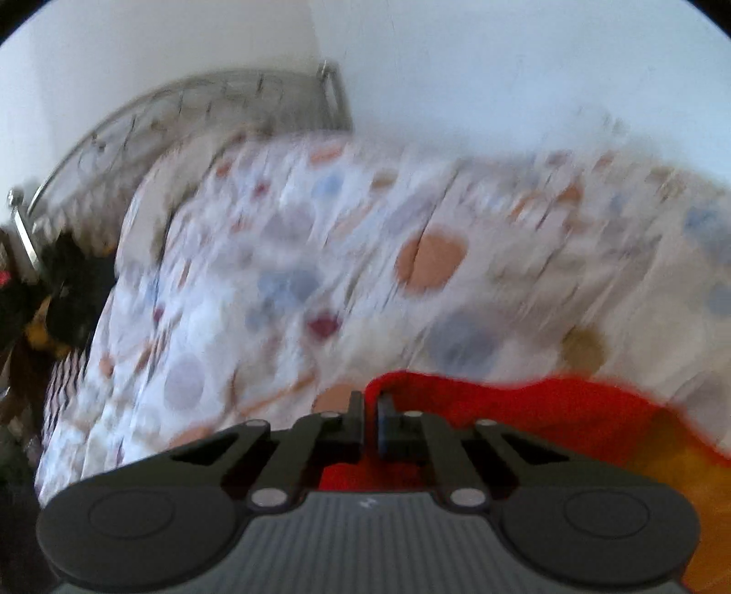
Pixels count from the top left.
(1) Is it the red garment at (525, 411) or the spot at pixel (203, 403) that's farther from the camera?
Solution: the spot at pixel (203, 403)
(2) Guess how far the spot at pixel (374, 259) is from the lens. Roughly is fine.
Solution: 0.30 m
(3) In this image, is the bed at (320, 273) over 0.6 m away from the camera?
Solution: no
(4) Is it the case that the spot at pixel (214, 100) lies farther from the camera than the spot at pixel (282, 166)?
Solution: yes
(5) Is the spot at pixel (574, 298) farther from the camera than the spot at pixel (458, 111)?
Solution: no
(6) Say the depth of the spot at pixel (483, 112). Roughly is fine.
Solution: 0.98 m
(7) What's the straight distance from the red garment at (525, 411) over to the bed at (320, 273)? Roughly is fine.
Solution: 0.26 m
